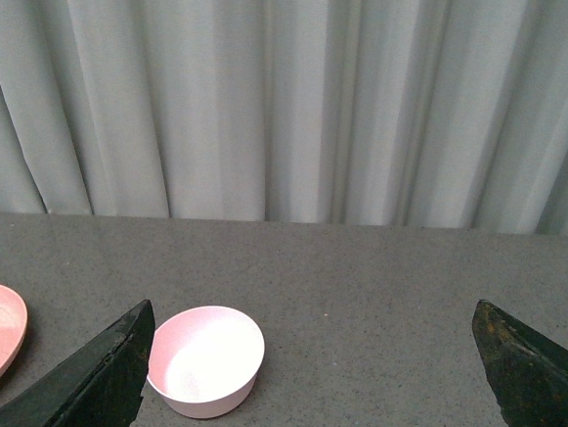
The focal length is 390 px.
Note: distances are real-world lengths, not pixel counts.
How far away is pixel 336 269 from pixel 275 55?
0.341 meters

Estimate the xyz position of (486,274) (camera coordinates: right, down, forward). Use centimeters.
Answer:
(30.5, 9.2, 58.9)

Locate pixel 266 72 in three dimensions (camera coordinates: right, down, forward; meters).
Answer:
(-0.028, -0.219, 0.612)

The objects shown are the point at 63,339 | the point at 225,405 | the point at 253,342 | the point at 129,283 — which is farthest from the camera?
the point at 129,283

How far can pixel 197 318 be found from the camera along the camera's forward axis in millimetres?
441

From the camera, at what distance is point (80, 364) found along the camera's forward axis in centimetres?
7.2

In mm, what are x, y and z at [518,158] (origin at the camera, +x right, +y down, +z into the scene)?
(401, -94, 673)

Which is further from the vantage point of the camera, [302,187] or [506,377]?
[302,187]

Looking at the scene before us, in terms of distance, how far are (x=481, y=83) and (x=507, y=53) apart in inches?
1.98

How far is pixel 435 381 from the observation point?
0.418 metres

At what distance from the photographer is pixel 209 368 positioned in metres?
0.424

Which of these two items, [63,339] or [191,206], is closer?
[63,339]

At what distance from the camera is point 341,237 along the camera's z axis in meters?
0.673

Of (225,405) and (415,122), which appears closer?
(225,405)

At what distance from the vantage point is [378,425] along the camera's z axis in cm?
37.3

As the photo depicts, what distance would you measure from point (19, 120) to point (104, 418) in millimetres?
671

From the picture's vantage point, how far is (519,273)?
594 mm

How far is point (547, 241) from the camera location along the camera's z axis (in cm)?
67.3

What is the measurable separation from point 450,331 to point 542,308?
0.493ft

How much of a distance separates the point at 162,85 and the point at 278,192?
0.265m

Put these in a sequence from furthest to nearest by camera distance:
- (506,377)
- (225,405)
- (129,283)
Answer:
(129,283) > (225,405) > (506,377)

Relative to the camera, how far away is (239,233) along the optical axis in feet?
2.218

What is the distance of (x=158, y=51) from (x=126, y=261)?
1.057 feet
